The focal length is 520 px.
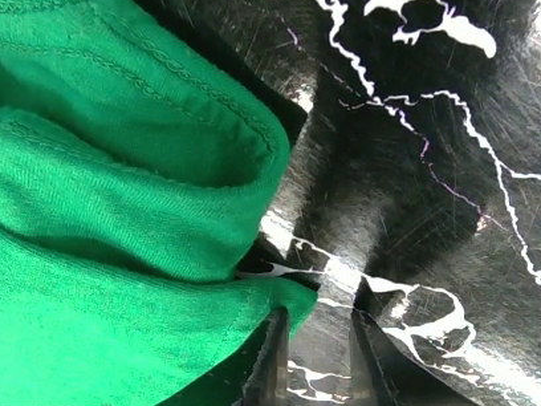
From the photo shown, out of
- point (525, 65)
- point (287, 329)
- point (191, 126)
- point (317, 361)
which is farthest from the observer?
point (317, 361)

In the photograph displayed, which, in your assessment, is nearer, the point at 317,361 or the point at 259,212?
the point at 259,212

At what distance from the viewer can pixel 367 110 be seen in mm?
108

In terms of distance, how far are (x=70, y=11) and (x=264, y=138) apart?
4.2cm

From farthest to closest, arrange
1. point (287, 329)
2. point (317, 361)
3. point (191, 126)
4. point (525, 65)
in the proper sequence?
point (317, 361) → point (287, 329) → point (191, 126) → point (525, 65)

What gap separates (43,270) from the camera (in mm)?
123

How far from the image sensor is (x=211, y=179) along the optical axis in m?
0.118

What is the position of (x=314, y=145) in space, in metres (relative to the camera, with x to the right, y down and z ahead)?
(0.010, -0.013, 0.116)

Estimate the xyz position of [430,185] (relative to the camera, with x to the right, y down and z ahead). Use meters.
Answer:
(0.036, -0.004, 0.114)

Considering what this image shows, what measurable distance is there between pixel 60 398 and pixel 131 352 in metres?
0.049

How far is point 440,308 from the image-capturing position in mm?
135

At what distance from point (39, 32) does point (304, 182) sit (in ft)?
0.200

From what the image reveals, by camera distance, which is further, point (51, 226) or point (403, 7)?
point (51, 226)

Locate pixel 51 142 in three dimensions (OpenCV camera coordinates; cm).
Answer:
(-4.3, -1.2, 10.8)

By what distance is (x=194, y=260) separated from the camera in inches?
4.76

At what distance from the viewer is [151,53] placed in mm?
106

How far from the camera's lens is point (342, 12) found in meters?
0.098

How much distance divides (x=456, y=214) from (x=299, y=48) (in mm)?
51

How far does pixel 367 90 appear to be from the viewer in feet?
0.346

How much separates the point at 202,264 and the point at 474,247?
0.065 metres

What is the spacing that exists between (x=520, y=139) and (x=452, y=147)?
0.013 meters

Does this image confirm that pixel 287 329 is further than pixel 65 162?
Yes

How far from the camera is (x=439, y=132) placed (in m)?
0.106
